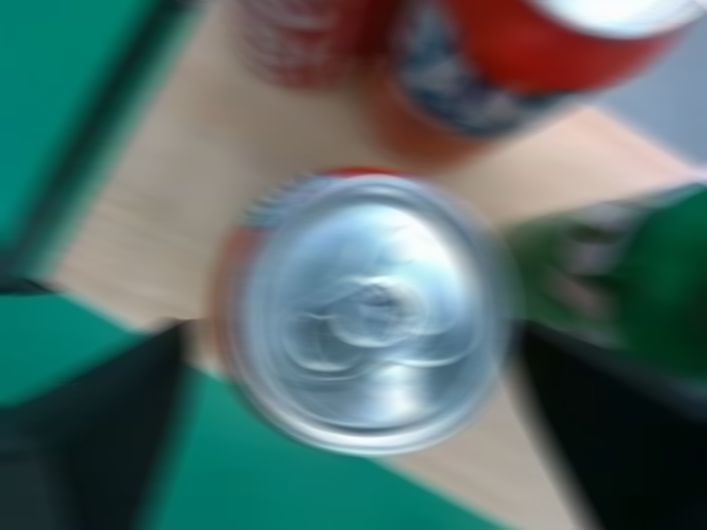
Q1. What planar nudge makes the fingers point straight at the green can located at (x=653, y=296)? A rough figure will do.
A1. About 7cm right and 1cm up.

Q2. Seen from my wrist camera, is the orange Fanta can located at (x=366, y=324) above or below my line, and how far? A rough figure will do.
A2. It's 1cm up.

